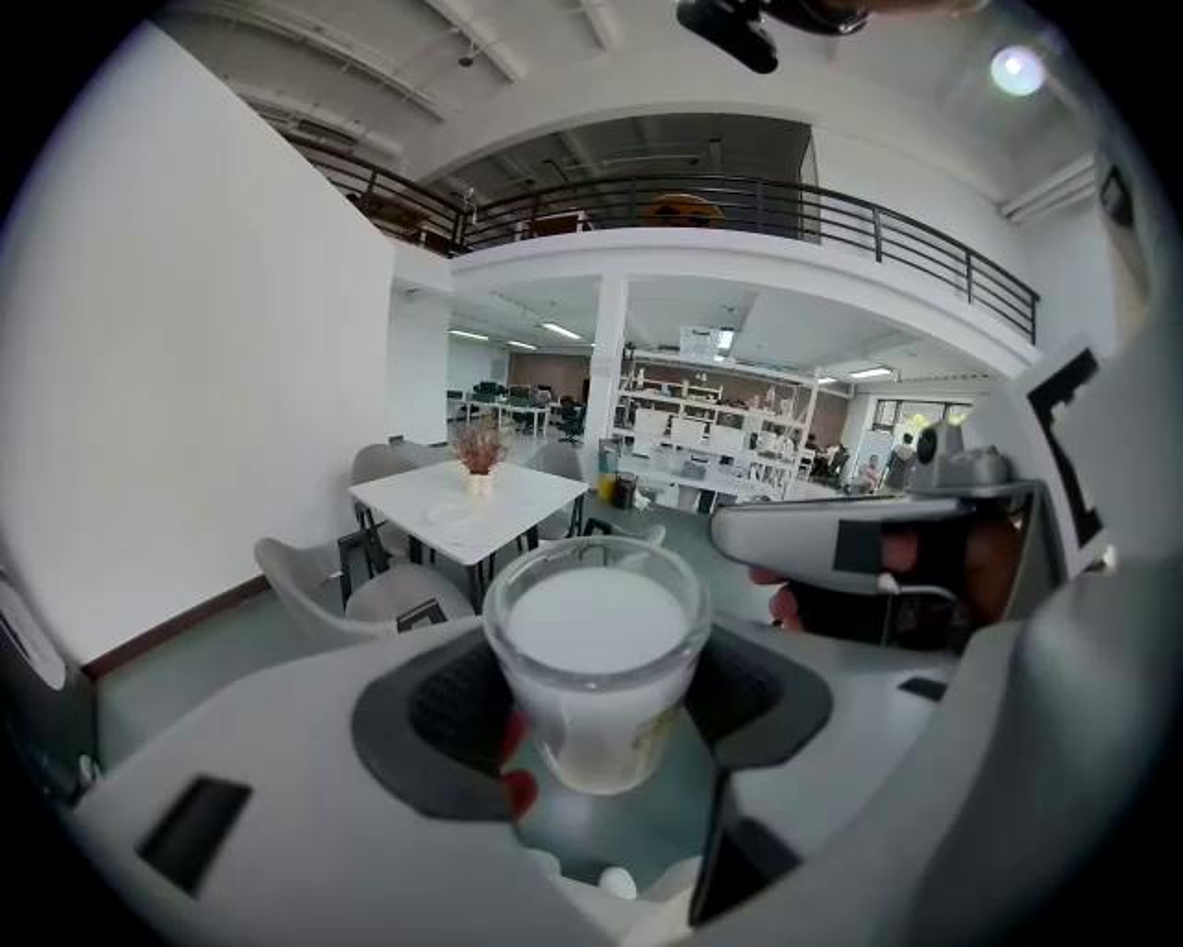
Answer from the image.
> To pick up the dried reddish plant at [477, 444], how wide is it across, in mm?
about 157mm
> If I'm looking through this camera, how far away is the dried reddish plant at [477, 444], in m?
about 0.891m
